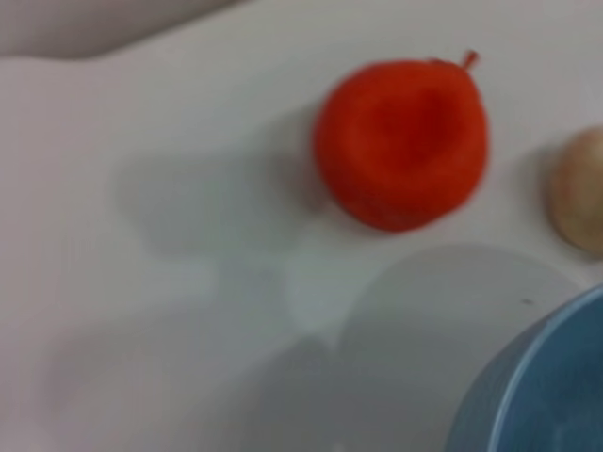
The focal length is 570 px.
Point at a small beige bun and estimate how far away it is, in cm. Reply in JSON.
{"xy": [579, 188], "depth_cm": 27.8}
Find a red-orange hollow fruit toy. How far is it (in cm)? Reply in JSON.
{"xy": [402, 141], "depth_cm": 25.5}
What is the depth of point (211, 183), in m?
0.291
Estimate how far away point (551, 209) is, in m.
0.302
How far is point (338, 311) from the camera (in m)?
0.274
